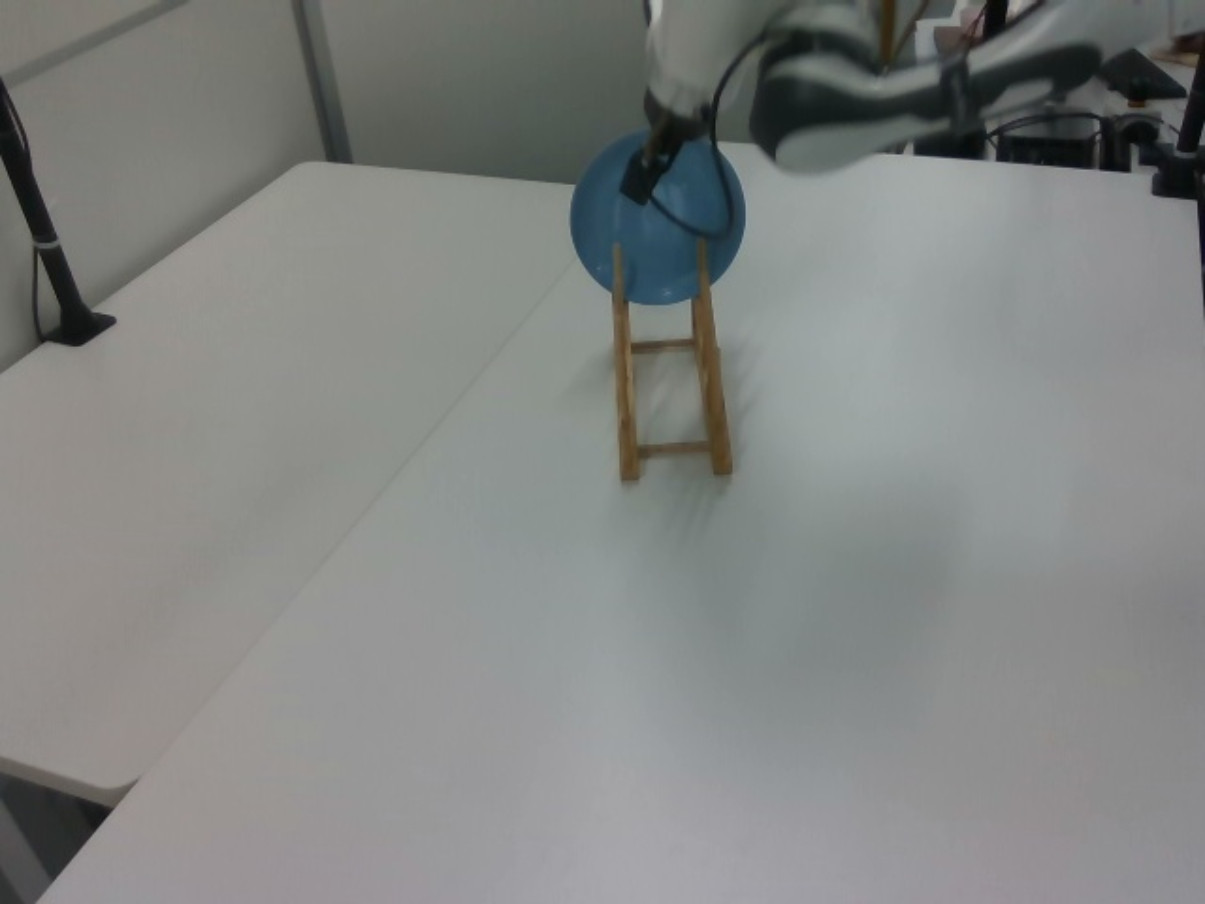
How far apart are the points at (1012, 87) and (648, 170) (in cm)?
35.2
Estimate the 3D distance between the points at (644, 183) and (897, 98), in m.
0.301
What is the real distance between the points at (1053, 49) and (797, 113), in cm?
18.7
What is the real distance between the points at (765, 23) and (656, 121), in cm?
17.1
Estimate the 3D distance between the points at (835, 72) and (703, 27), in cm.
11.1
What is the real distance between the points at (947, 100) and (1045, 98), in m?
0.077
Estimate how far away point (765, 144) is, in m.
0.925
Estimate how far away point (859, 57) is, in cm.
89.8
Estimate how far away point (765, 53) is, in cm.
92.6
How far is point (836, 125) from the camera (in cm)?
88.6
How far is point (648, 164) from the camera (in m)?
1.088
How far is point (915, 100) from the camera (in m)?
0.866
